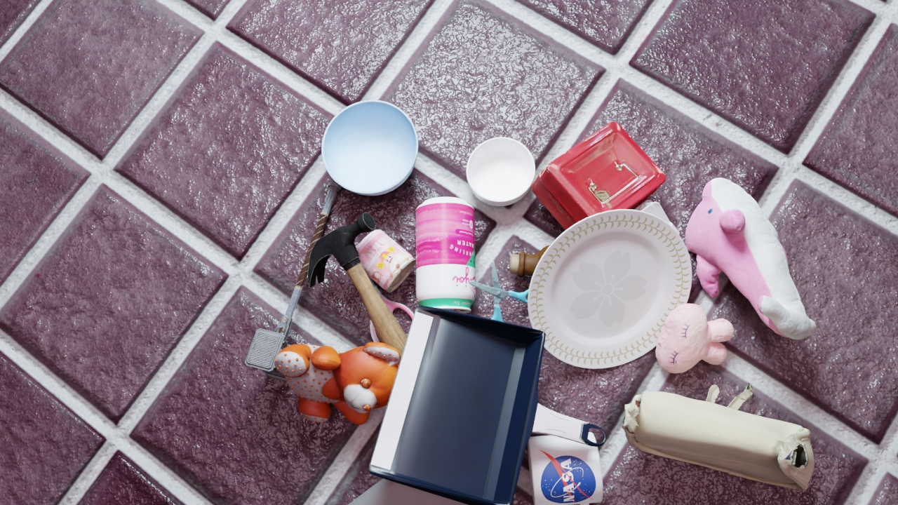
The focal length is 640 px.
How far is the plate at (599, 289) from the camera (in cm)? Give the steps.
Edge pixels: (528, 289), (690, 289)
True span across the line of sight ~ 22.8 cm
Apparent span = 690 - 528 = 162 px
Depth = focal length * true span / apparent span = 640 * 22.8 / 162 = 90.1 cm
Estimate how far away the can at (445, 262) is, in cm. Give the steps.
Edge pixels: (445, 196), (445, 309)
True span across the line of sight ~ 16.7 cm
Apparent span = 309 - 196 = 113 px
Depth = focal length * true span / apparent span = 640 * 16.7 / 113 = 94.6 cm
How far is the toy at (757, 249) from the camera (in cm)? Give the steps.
Edge pixels: (717, 178), (784, 337)
True span across the line of sight ~ 24.4 cm
Apparent span = sqrt((784 - 717)**2 + (337 - 178)**2) = 173 px
Depth = focal length * true span / apparent span = 640 * 24.4 / 173 = 90.3 cm
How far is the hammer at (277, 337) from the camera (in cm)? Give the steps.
Edge pixels: (331, 181), (269, 374)
True span across the line of sight ~ 31.1 cm
Apparent span = sqrt((331 - 269)**2 + (374 - 181)**2) = 203 px
Depth = focal length * true span / apparent span = 640 * 31.1 / 203 = 98.0 cm
